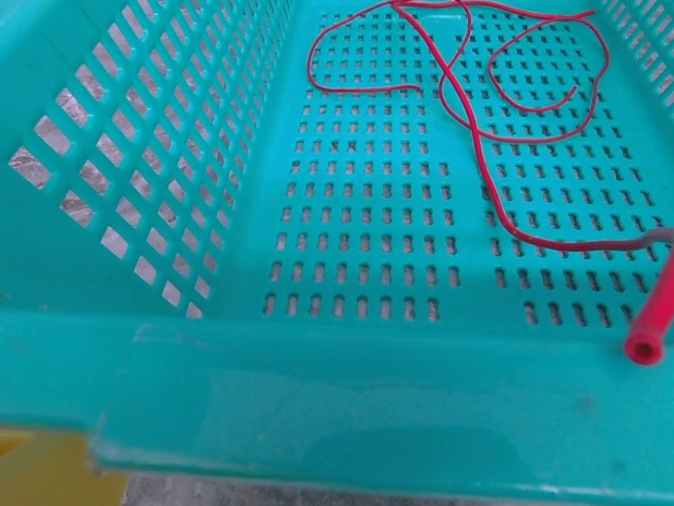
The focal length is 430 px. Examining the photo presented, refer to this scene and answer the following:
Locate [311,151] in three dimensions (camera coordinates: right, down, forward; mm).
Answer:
(-13, -53, 223)

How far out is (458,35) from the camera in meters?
0.277

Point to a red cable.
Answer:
(472, 111)

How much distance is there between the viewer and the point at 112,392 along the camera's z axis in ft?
0.193

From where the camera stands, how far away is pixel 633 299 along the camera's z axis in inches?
6.37

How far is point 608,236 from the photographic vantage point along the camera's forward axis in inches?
7.08

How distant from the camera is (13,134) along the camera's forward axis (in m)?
0.094

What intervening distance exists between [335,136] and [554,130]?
4.52 inches

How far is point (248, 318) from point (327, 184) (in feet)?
0.256

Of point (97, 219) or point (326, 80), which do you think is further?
point (326, 80)

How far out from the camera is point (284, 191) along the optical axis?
8.14 inches

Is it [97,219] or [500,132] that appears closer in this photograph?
[97,219]

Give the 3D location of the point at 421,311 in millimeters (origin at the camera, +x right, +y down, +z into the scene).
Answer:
(33, 23, 166)

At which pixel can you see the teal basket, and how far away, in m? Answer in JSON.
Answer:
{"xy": [375, 394], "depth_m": 0.056}

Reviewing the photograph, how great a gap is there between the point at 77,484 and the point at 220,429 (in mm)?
41

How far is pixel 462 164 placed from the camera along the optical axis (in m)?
0.210

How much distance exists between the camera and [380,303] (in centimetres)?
16.9

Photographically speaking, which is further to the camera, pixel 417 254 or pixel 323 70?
pixel 323 70

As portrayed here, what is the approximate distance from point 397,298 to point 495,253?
0.158 ft
